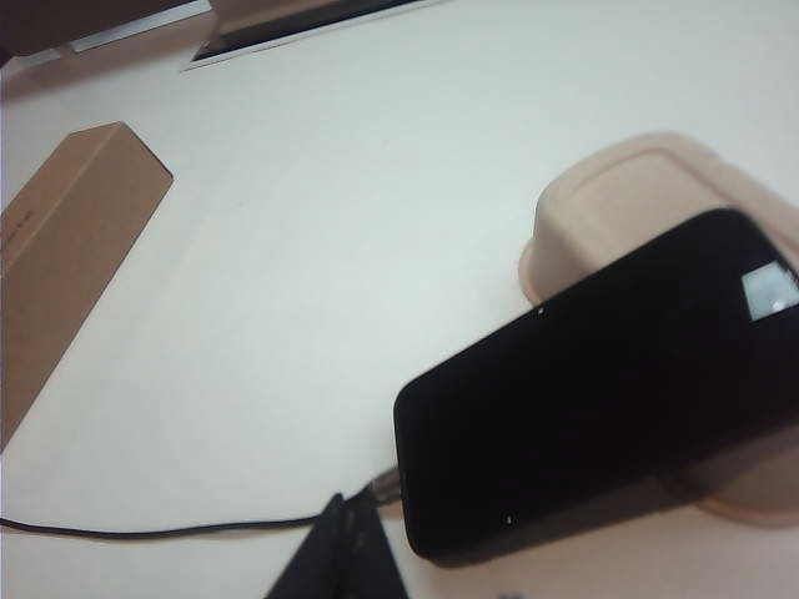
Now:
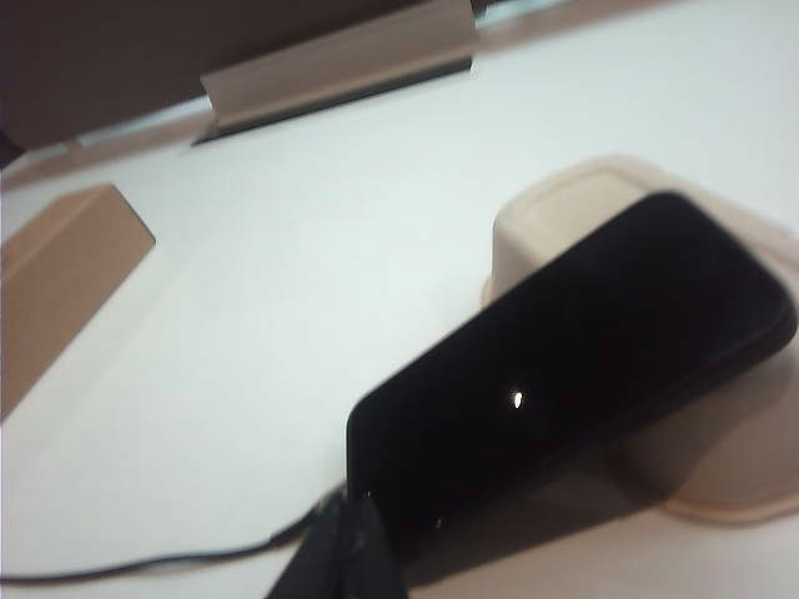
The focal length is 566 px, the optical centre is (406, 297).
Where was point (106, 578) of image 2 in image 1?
[179, 540]
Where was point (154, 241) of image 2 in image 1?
[172, 179]
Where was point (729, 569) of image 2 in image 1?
[756, 568]
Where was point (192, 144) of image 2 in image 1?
[196, 56]
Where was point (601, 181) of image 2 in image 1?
[652, 163]
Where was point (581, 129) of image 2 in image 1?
[622, 65]
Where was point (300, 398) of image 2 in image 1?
[342, 369]
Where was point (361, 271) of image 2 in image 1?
[392, 229]
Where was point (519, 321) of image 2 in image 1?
[571, 333]
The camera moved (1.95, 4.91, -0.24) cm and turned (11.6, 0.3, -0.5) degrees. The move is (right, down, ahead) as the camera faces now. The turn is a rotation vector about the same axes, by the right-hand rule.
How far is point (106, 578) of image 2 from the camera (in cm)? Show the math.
In image 1: (179, 540)
Lens distortion: small
Corrected for the turn = (179, 540) rotated by (-11.6, -0.3, 0.5) degrees = (145, 689)
Disparity in y = 689 − 578 = 111 px
Pixels from centre = 689 − 297 = 392 px
Depth = (focal length × move down − pixels from centre × move ahead) ÷ disparity = (566 × 4.91 − 392 × (-0.24)) ÷ 111 = (2779.06 − (-94.08)) ÷ 111 = 2873.14 ÷ 111 = 25.9 cm
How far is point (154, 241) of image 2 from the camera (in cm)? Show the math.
In image 1: (172, 179)
Lens distortion: small
Corrected for the turn = (172, 179) rotated by (-11.6, -0.3, 0.5) degrees = (174, 293)
Disparity in y = 293 − 241 = 52 px
Pixels from centre = 293 − 297 = -4 px
Depth = (focal length × move down − pixels from centre × move ahead) ÷ disparity = (566 × 4.91 − (-4) × (-0.24)) ÷ 52 = (2779.06 − 0.96) ÷ 52 = 2778.1 ÷ 52 = 53.4 cm
